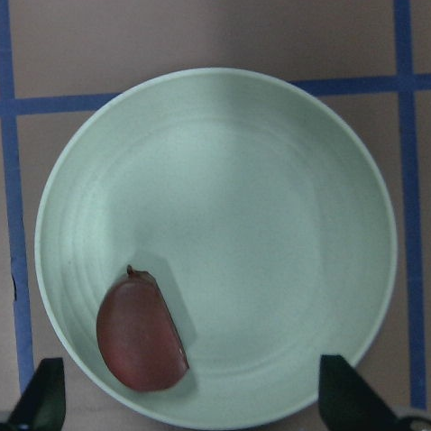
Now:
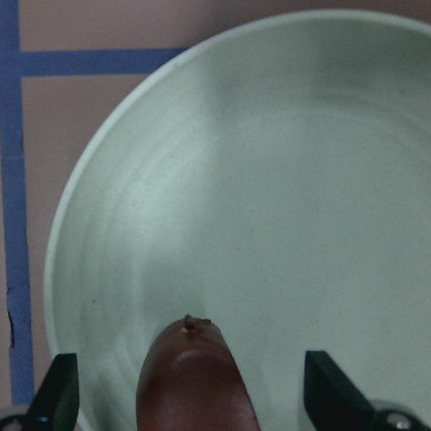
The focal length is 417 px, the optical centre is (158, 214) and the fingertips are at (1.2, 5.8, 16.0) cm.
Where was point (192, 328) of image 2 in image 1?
[132, 274]
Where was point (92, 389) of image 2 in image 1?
[70, 321]
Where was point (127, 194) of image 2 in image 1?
[89, 189]
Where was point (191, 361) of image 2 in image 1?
[132, 298]
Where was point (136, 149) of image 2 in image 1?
[92, 158]
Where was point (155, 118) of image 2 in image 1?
[104, 137]
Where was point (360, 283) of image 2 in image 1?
[247, 242]
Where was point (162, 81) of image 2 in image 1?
[107, 113]
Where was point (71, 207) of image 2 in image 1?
[50, 198]
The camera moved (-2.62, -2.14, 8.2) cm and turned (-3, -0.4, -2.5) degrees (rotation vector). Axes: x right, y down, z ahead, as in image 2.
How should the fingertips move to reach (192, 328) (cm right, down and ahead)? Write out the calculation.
In image 1: (132, 274)
Lens distortion: small
With the camera's turn undone = (132, 274) rotated by (3, 0.4, 2.5) degrees = (133, 251)
Parallax in y = 251 - 328 = -77 px
Pixels from centre = 251 - 214 = 37 px
Depth = (focal length * move down - pixels from centre * move ahead) / parallax = (417 * (-2.14) - 37 * 8.2) / (-77) = (-892.38 - 303.4) / (-77) = -1195.78 / (-77) = 15.5 cm
Right of the camera = (x - centre x) * depth / focal length = (192 - 158) * 15.5 / 417 = 1.3 cm
Down from the camera = (y - centre y) * depth / focal length = (328 - 214) * 15.5 / 417 = 4.2 cm
Offset = (right, down, depth) - fingertips = (1.3, 4.2, 15.5) - (1.2, 5.8, 16.0) = (0.1, -1.6, -0.5) cm
If I closed now, would that point be between the fingertips? maybe
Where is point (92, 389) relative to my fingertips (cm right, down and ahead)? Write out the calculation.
In image 1: (70, 321)
Lens distortion: small
With the camera's turn undone = (70, 321) rotated by (3, 0.4, 2.5) degrees = (70, 294)
Parallax in y = 294 - 389 = -95 px
Pixels from centre = 294 - 214 = 80 px
Depth = (focal length * move down - pixels from centre * move ahead) / parallax = (417 * (-2.14) - 80 * 8.2) / (-95) = (-892.38 - 656) / (-95) = -1548.38 / (-95) = 16.3 cm
Right of the camera = (x - centre x) * depth / focal length = (92 - 158) * 16.3 / 417 = -2.6 cm
Down from the camera = (y - centre y) * depth / focal length = (389 - 214) * 16.3 / 417 = 6.8 cm
Offset = (right, down, depth) - fingertips = (-2.6, 6.8, 16.3) - (1.2, 5.8, 16.0) = (-3.8, 1.0, 0.3) cm
If I closed now, would that point be between the fingertips? maybe
